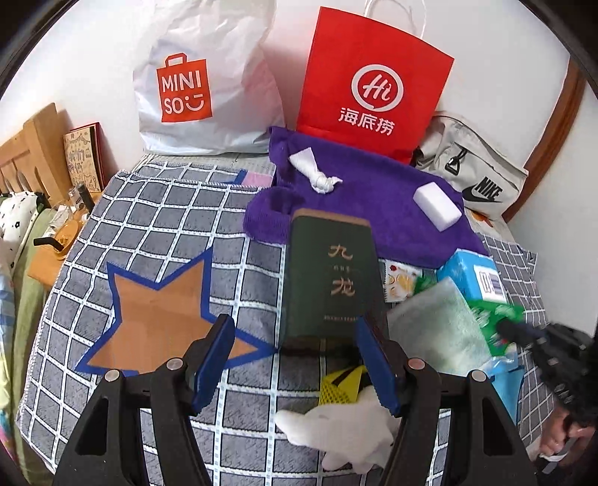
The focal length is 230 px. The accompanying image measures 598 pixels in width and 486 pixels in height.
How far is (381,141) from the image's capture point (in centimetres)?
34.8

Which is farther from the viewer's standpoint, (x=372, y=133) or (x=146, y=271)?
(x=372, y=133)

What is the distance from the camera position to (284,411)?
0.484ft

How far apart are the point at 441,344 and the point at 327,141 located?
344mm

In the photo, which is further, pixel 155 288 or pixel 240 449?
pixel 155 288

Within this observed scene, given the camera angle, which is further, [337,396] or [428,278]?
[428,278]

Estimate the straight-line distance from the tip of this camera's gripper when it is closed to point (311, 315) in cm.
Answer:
2.5

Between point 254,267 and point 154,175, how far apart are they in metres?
0.225

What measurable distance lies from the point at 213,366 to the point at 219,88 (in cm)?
29.8

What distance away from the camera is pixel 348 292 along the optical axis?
16.6 cm

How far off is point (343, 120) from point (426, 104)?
0.153 meters

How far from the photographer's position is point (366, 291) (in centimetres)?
17.0

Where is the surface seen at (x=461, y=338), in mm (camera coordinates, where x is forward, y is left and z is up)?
(152, -143, -68)

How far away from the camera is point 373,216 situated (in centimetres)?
31.0

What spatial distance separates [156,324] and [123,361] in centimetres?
5.1

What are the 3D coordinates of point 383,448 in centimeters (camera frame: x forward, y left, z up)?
(11.5, -6.4, -13.6)

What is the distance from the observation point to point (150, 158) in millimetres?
315

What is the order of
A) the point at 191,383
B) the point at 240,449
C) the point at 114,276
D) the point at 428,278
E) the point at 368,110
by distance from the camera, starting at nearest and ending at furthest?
the point at 191,383
the point at 240,449
the point at 114,276
the point at 428,278
the point at 368,110

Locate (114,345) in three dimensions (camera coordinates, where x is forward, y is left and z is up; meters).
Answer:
(0.156, 0.170, -0.081)

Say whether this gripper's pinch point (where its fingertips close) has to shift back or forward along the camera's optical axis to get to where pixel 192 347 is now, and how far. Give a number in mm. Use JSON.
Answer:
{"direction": "back", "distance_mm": 48}

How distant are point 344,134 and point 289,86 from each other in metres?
0.156

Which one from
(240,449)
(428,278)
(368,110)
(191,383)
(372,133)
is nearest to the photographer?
(191,383)

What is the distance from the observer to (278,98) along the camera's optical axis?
0.995ft

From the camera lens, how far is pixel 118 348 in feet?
0.511

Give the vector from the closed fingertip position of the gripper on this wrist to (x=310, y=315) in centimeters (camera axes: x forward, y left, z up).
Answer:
(2.2, -1.1, -0.3)

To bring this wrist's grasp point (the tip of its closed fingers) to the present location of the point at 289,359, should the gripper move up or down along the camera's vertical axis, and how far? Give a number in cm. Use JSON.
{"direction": "down", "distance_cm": 5.2}

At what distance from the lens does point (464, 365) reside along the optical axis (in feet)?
0.466
